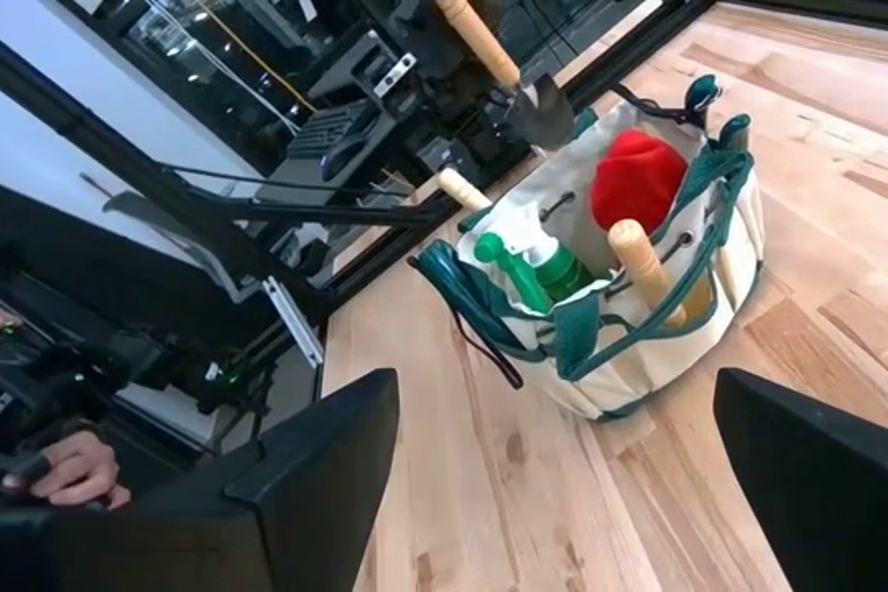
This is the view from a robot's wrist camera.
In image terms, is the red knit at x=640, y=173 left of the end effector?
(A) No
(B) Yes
(A) No
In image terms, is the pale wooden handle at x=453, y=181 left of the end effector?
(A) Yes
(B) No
(A) Yes
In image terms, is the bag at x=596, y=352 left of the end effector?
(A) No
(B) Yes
(A) No
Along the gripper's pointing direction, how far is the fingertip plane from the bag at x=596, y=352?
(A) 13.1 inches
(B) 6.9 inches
(B) 6.9 inches
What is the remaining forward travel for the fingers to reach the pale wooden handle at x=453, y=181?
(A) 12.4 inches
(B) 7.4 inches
(A) 12.4 inches
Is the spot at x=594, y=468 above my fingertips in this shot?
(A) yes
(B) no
(B) no
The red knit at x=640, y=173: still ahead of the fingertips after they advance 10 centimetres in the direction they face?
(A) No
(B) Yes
(B) Yes
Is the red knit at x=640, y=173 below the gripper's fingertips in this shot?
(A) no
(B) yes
(A) no
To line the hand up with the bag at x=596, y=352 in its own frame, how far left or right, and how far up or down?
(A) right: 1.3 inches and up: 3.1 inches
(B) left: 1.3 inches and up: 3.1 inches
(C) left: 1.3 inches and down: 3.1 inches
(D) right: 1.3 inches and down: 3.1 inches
(D) right: 1.3 inches and down: 3.1 inches
